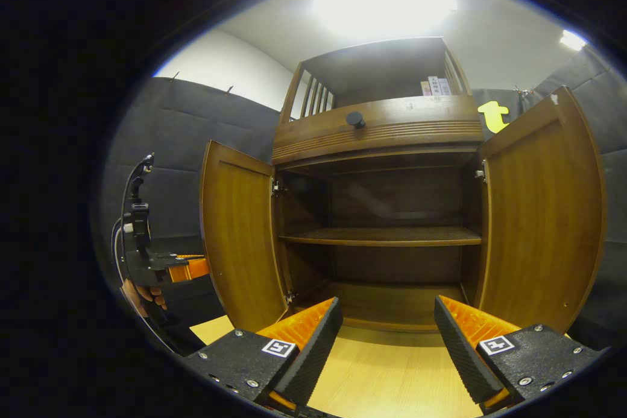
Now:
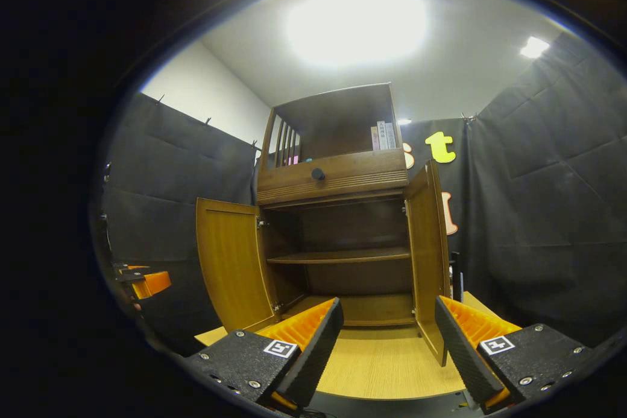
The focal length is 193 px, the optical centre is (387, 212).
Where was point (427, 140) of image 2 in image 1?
[479, 109]
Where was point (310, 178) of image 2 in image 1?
[344, 126]
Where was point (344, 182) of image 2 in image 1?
[391, 131]
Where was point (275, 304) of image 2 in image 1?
[288, 294]
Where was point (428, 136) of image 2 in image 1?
[481, 105]
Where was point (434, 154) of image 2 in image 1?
[488, 123]
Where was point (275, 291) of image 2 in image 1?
[290, 277]
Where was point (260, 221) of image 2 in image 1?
[275, 185]
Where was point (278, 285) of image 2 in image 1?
[293, 269]
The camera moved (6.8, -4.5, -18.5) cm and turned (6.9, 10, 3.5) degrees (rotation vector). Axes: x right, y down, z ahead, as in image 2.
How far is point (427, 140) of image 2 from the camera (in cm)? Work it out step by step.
Same point in image 1: (479, 109)
Lens distortion: too large to triangulate
Depth by eye: about 131.5 cm
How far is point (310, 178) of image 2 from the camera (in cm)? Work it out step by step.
Same point in image 1: (344, 126)
Lens distortion: too large to triangulate
Depth by eye: about 60.8 cm
